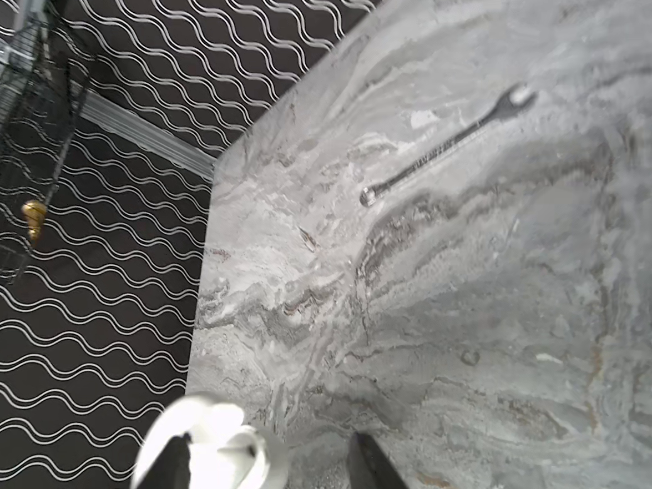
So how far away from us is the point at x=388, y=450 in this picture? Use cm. roughly 32.8 cm
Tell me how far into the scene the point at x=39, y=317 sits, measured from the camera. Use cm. roughly 51.3 cm
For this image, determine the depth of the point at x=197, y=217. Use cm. roughly 80.3 cm
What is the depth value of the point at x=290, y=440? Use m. roughly 0.405 m
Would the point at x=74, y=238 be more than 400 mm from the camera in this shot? yep
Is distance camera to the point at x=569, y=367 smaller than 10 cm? nope
